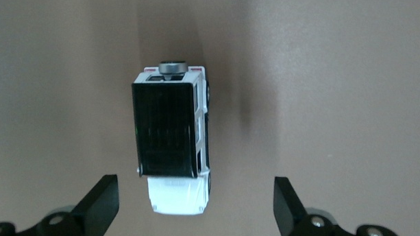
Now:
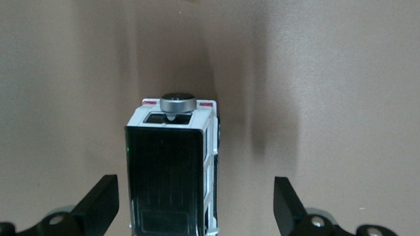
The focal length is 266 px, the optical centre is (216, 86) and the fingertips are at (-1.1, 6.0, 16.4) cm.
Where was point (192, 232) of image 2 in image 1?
[188, 168]
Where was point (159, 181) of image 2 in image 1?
[160, 126]
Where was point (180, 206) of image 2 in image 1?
[177, 146]
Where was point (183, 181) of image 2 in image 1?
[178, 126]
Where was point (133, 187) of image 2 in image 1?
[139, 133]
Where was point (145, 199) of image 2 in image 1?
[149, 142]
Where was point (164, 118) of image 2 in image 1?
[162, 78]
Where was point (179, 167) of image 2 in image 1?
[175, 114]
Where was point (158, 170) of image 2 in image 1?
[159, 117]
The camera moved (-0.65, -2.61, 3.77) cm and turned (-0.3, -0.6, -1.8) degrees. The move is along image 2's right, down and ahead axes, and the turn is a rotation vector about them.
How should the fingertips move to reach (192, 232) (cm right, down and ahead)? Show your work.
Same point in image 1: (188, 168)
Lens distortion: small
With the camera's turn undone = (188, 168) rotated by (0.3, 0.6, 1.8) degrees = (188, 166)
Shift in y = 166 - 232 = -66 px
Pixels from centre = 166 - 86 = 80 px
Depth = (focal length × move down - pixels from centre × move ahead) / shift = (266 × (-2.61) - 80 × 3.77) / (-66) = (-694.26 - 301.6) / (-66) = -995.86 / (-66) = 15.1 cm
Right of the camera = (x - centre x) × depth / focal length = (192 - 216) × 15.1 / 266 = -1.4 cm
Down from the camera = (y - centre y) × depth / focal length = (232 - 86) × 15.1 / 266 = 8.3 cm
Offset = (right, down, depth) - fingertips = (-1.4, 8.3, 15.1) - (-1.1, 6.0, 16.4) = (-0.3, 2.3, -1.3) cm
Would the fingertips close on that exact spot? no
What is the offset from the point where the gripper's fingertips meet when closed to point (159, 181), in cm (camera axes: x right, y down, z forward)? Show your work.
Same point in image 1: (160, 126)
Lens distortion: small
With the camera's turn undone = (160, 126) rotated by (0.3, 0.6, 1.8) degrees = (162, 123)
Shift in y = 123 - 181 = -58 px
Pixels from centre = 123 - 86 = 37 px
Depth = (focal length × move down - pixels from centre × move ahead) / shift = (266 × (-2.61) - 37 × 3.77) / (-58) = (-694.26 - 139.49) / (-58) = -833.75 / (-58) = 14.4 cm
Right of the camera = (x - centre x) × depth / focal length = (159 - 216) × 14.4 / 266 = -3.1 cm
Down from the camera = (y - centre y) × depth / focal length = (181 - 86) × 14.4 / 266 = 5.1 cm
Offset = (right, down, depth) - fingertips = (-3.1, 5.1, 14.4) - (-1.1, 6.0, 16.4) = (-2.0, -0.9, -2.0) cm
Would the fingertips close on that exact spot? maybe
